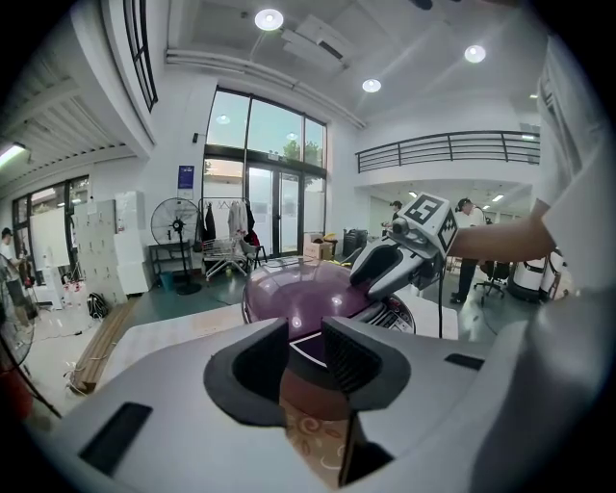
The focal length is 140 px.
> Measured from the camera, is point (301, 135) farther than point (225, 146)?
yes
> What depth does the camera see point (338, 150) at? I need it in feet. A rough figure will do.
13 ft
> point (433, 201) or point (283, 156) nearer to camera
point (433, 201)
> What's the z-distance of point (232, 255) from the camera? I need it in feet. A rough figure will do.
8 ft
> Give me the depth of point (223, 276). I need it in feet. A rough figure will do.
8 ft
